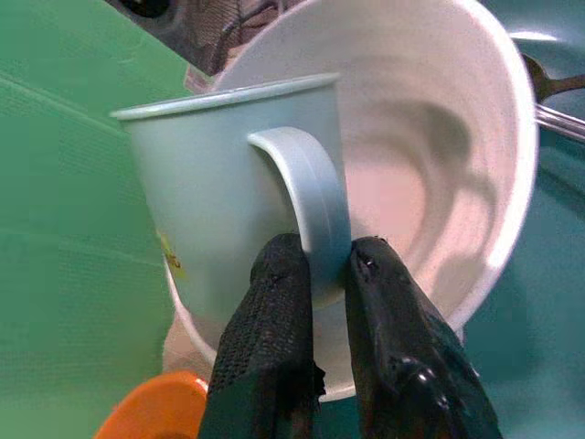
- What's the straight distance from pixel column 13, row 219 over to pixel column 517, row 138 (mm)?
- ~239 mm.
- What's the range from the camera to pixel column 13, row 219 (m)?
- ~0.203 m.
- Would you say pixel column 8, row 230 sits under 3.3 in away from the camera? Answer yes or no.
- No.
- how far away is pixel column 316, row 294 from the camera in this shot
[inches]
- ~3.7 in.
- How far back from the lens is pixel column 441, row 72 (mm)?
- ~140 mm.
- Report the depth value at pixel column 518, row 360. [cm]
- ~14.3 cm.
